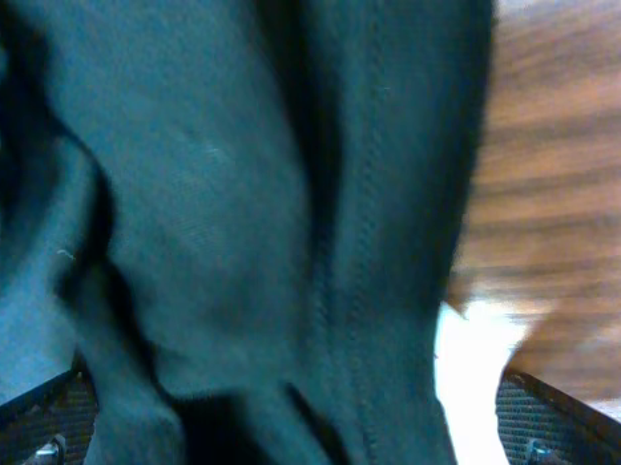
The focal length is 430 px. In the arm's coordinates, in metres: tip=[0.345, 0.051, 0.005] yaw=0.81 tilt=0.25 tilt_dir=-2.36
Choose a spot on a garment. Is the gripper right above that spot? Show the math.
Garment: at (221, 145)
Where the gripper would land: (298, 384)
Offset right in the image ~ -0.013 m
Offset up in the image ~ 0.054 m
Image right, in the arm's axes = (cos(yaw), sin(yaw)) = (cos(0.81), sin(0.81)) = (0.689, 0.724)
Image up, in the arm's axes = (-sin(yaw), cos(yaw)) = (-0.724, 0.689)
Move = offset right * image right + offset up * image up = -0.013 * (0.689, 0.724) + 0.054 * (-0.724, 0.689) = (-0.048, 0.028) m
Target = tip + move = (0.345, 0.051) + (-0.048, 0.028) = (0.297, 0.079) m
Distance to move = sqrt((-0.048)**2 + 0.028**2) = 0.056 m
Lined up (within 0.02 m)? 0.056 >= 0.02, so no
